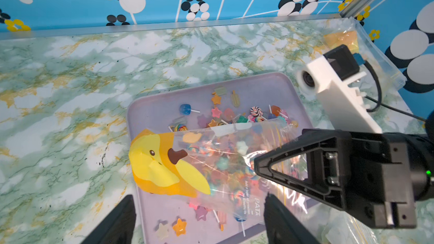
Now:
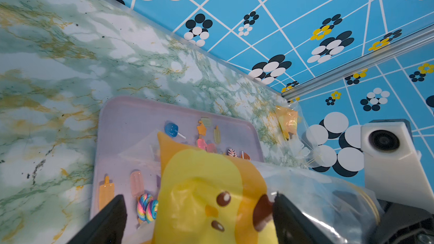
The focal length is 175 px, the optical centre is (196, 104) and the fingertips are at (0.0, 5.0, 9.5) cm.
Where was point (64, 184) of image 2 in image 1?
[119, 164]
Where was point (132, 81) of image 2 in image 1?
[145, 83]
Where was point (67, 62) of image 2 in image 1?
[101, 90]
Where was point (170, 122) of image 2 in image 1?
[182, 104]
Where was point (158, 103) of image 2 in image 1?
[169, 93]
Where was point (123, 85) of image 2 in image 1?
[140, 89]
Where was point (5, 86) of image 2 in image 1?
[75, 119]
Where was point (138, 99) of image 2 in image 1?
[151, 96]
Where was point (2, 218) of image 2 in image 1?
[94, 186]
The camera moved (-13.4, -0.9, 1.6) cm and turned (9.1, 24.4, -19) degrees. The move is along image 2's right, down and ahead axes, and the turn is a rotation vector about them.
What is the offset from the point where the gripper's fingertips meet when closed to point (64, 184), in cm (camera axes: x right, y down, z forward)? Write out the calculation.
Match in image 1: (119, 164)
Lens distortion: small
Corrected for the turn = (119, 164) rotated by (-9.1, -24.4, 19) degrees = (-44, 170)
Disparity in x = -44 − 64 = -108 px
Pixels from centre = -44 − 196 = -240 px
Depth = (focal length × move right − pixels from centre × move ahead) / disparity = (175 × (-13.4) − (-240) × 1.6) / (-108) = (-2345 − (-384)) / (-108) = -1961 / (-108) = 18.2 cm
Right of the camera ≈ -13.8 cm
Down from the camera ≈ 7.7 cm
From the fingertips = (right, down, depth) − fingertips = (-13.8, 7.7, 18.2) − (0.0, 5.0, 9.5) = (-13.8, 2.7, 8.7) cm
Would closing now pinch that exact spot? no
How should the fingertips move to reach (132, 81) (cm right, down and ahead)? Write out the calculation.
Match in image 1: (145, 83)
Lens distortion: small
Corrected for the turn = (145, 83) rotated by (-9.1, -24.4, 19) degrees = (57, 76)
Disparity in x = 57 − 132 = -75 px
Pixels from centre = 57 − 196 = -139 px
Depth = (focal length × move right − pixels from centre × move ahead) / disparity = (175 × (-13.4) − (-139) × 1.6) / (-75) = (-2345 − (-222.4)) / (-75) = -2122.6 / (-75) = 28.3 cm
Right of the camera = (x − centre x) × depth / focal length = (132 − 196) × 28.3 / 175 = -10.3 cm
Down from the camera = (y − centre y) × depth / focal length = (81 − 104) × 28.3 / 175 = -3.7 cm
From the fingertips = (right, down, depth) − fingertips = (-10.3, -3.7, 28.3) − (0.0, 5.0, 9.5) = (-10.3, -8.7, 18.8) cm
Would closing now pinch that exact spot? no
